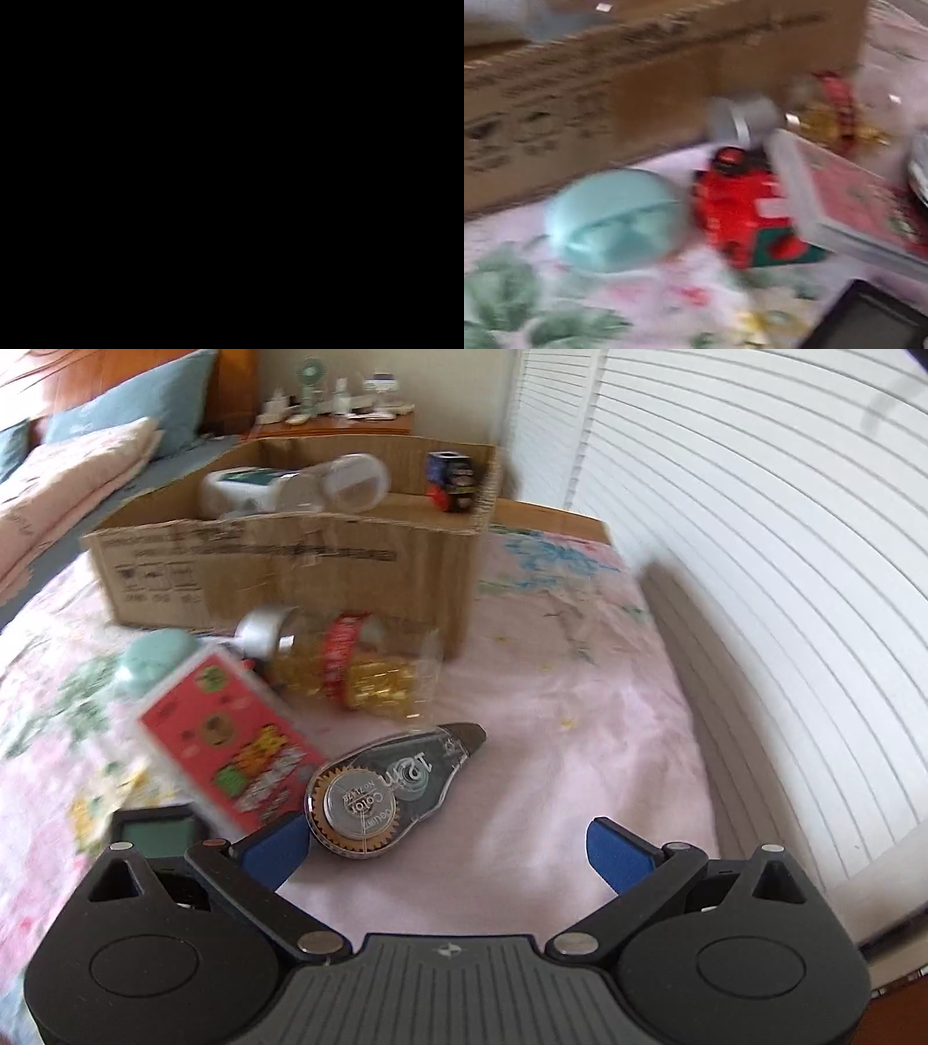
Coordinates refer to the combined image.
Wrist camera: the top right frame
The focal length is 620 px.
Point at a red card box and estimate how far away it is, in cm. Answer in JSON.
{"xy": [865, 210], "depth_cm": 24.6}
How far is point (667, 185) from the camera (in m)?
0.27
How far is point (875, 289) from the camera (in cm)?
25.1
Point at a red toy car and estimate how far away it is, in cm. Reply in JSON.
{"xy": [748, 206], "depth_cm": 25.4}
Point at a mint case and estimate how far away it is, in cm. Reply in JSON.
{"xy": [615, 222], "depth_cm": 25.2}
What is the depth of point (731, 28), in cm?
27.9
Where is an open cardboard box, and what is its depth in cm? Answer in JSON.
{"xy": [636, 76], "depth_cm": 26.9}
